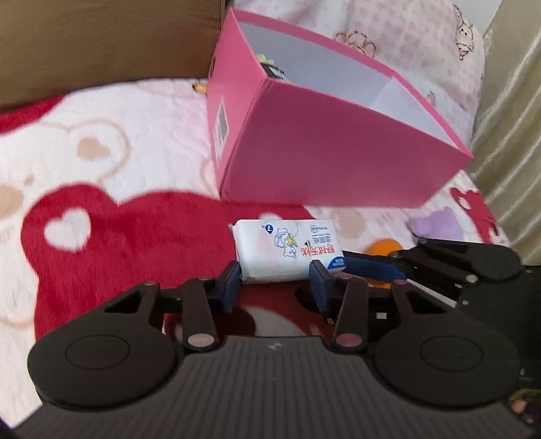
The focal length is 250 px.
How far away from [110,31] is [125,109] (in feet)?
0.319

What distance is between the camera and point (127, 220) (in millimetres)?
154

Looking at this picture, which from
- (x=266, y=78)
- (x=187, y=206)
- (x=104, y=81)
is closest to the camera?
(x=266, y=78)

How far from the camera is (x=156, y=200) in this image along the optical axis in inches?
6.78

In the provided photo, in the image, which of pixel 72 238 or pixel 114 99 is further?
pixel 114 99

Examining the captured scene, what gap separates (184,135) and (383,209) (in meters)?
0.230

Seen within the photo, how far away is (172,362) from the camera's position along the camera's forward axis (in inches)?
1.92

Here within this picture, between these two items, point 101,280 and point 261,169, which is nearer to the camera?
point 101,280

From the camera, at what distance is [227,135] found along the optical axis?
167 millimetres

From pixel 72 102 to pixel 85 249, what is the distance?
0.177 meters

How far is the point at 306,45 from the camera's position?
0.283m

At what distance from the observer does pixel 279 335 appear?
14.8 centimetres

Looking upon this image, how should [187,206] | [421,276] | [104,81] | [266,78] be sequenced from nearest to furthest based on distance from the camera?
[266,78]
[421,276]
[187,206]
[104,81]

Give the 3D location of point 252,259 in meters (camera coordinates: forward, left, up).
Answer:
(0.153, 0.013, -0.031)

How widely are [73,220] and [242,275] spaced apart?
0.126m

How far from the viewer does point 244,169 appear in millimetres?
170

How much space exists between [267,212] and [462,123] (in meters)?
0.542

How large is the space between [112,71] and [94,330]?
0.903 feet

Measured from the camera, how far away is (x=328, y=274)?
12.0 centimetres

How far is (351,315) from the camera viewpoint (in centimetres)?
7.1

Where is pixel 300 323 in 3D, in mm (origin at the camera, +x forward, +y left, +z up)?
(158, -19, -78)

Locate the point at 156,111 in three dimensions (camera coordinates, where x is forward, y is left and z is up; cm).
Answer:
(22.6, 12.0, 10.0)
